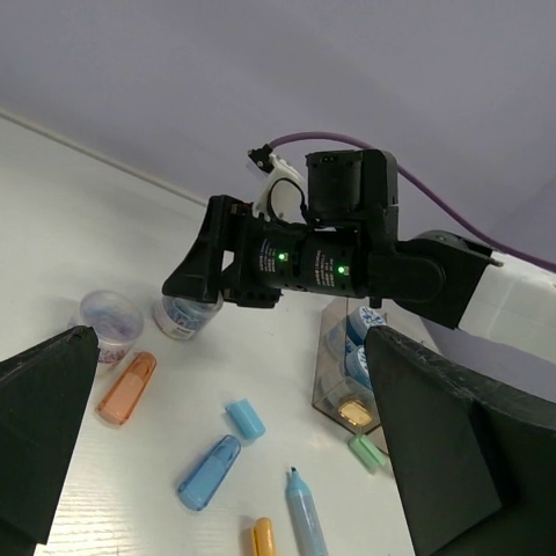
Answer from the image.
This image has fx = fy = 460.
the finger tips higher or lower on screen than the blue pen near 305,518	higher
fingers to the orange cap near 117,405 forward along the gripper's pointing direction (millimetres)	82
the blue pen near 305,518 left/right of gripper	right
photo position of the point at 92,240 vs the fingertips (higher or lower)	higher
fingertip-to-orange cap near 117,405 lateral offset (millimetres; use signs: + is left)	+105
